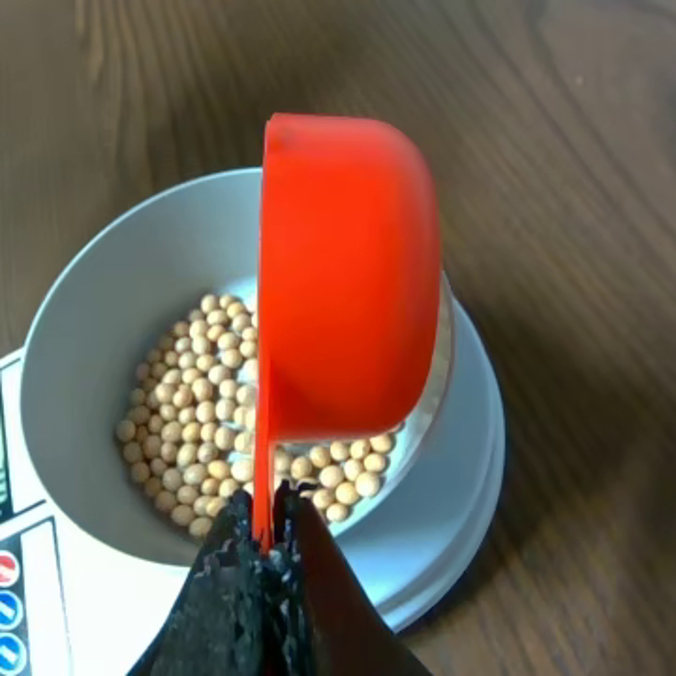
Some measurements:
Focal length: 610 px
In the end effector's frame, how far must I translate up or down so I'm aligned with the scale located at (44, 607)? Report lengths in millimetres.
down by 98
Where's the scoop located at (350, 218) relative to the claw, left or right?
right
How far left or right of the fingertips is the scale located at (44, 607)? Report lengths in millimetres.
left by 70
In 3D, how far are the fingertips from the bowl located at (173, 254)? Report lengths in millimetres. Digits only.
130
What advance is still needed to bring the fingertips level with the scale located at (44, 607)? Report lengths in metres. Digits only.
0.076
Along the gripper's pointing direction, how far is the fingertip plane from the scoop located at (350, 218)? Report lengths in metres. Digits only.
0.025
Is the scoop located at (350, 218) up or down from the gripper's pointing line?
up
